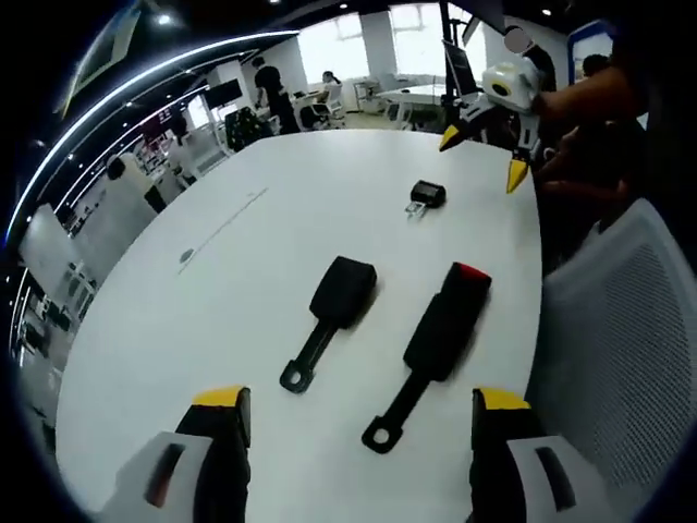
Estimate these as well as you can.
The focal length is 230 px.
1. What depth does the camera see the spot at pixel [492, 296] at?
Depth: 23.6 cm.
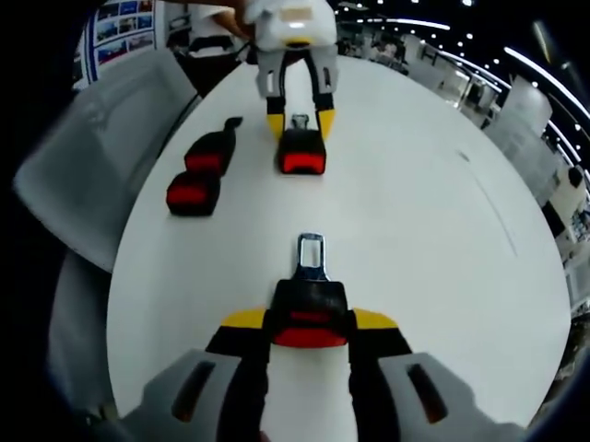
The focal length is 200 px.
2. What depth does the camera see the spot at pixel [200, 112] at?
Depth: 31.4 cm.
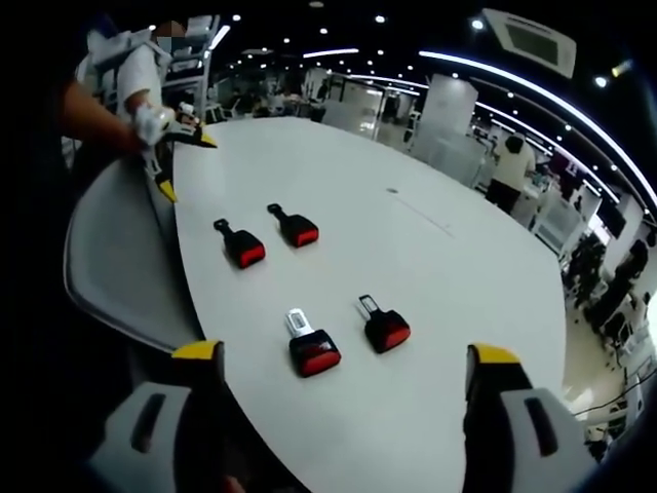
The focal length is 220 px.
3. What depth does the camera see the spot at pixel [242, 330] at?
Depth: 24.7 cm.
